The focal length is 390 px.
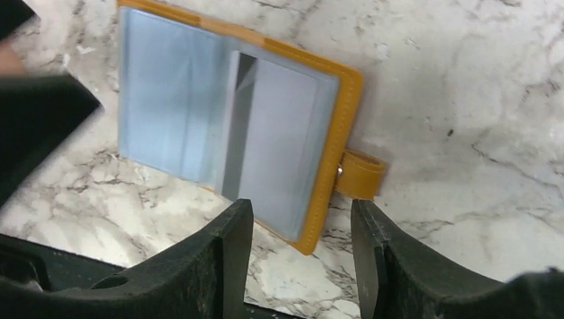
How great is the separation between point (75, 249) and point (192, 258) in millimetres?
331

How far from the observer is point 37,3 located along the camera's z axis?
0.949 feet

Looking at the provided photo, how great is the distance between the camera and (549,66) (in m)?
0.141

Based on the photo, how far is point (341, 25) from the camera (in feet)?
0.590

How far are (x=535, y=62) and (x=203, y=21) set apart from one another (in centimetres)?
16.3

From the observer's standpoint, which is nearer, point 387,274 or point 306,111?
point 387,274

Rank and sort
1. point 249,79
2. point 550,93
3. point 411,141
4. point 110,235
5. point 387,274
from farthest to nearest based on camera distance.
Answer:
point 110,235
point 249,79
point 411,141
point 550,93
point 387,274

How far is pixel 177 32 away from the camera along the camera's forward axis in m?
0.216

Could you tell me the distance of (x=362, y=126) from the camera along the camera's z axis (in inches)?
7.47

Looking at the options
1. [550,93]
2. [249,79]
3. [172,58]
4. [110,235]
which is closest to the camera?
[550,93]

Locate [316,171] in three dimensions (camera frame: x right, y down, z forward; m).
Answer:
(0.018, 0.006, 0.193)

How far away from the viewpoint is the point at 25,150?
0.105 metres

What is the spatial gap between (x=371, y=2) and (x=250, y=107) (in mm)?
79

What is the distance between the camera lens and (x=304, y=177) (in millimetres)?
199

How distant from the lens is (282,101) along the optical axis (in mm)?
192

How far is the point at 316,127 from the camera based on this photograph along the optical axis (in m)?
0.186

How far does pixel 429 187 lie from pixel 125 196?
227 millimetres

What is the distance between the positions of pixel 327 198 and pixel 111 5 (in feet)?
0.598

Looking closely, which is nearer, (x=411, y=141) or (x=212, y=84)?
(x=411, y=141)

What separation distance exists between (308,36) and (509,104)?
0.319ft

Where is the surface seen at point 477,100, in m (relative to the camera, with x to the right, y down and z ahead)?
(0.084, -0.025, 0.159)

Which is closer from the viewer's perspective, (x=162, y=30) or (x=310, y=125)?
(x=310, y=125)

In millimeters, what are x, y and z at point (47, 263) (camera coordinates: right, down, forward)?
(-231, 104, 408)
